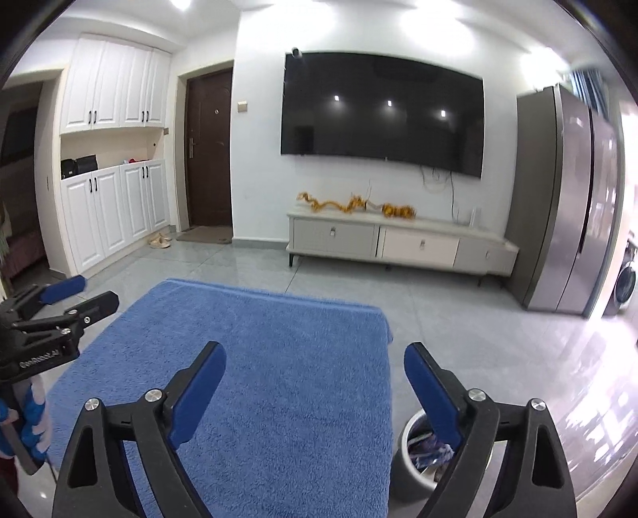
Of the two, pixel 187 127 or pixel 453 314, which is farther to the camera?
pixel 187 127

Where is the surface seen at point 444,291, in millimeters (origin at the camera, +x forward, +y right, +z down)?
(1590, 927, 101)

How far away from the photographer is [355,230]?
1624 millimetres

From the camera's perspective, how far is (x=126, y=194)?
69.66 inches

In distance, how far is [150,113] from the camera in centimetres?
173.2

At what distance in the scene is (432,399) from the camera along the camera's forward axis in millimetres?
83

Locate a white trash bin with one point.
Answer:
(411,450)

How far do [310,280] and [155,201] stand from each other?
6.738 ft

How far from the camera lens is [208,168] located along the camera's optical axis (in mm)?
2428

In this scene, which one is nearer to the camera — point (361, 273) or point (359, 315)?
point (359, 315)

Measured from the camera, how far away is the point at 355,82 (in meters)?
1.328

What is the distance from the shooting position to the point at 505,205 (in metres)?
1.563

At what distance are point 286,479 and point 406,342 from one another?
3.367 ft

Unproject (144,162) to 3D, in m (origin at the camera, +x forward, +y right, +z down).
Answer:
(1.912, -1.799, -1.220)

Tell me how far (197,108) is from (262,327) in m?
2.916

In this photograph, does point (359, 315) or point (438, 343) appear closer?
point (359, 315)

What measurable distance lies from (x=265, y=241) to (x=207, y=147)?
1.440 meters

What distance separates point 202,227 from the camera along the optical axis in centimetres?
273.0
